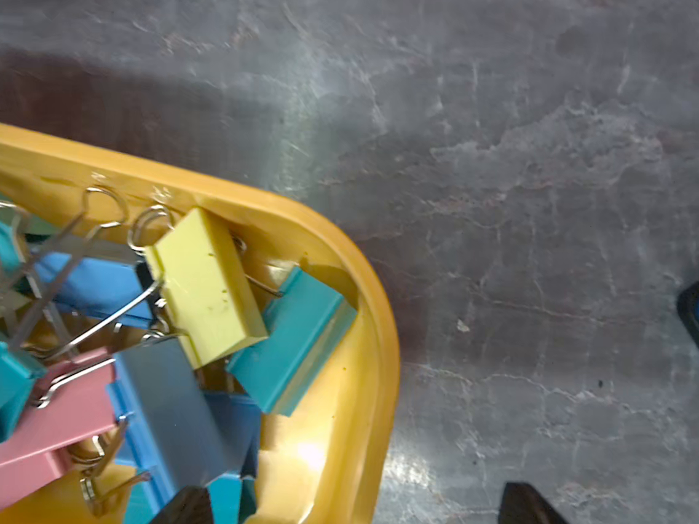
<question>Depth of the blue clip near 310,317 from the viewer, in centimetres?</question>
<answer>I'd estimate 16.5 centimetres.</answer>
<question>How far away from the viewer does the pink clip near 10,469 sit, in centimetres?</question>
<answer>Somewhere near 17.4 centimetres.</answer>
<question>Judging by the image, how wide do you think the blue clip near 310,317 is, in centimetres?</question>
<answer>2.6 centimetres or so.</answer>
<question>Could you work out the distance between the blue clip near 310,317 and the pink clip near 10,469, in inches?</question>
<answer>Around 5.6 inches.</answer>
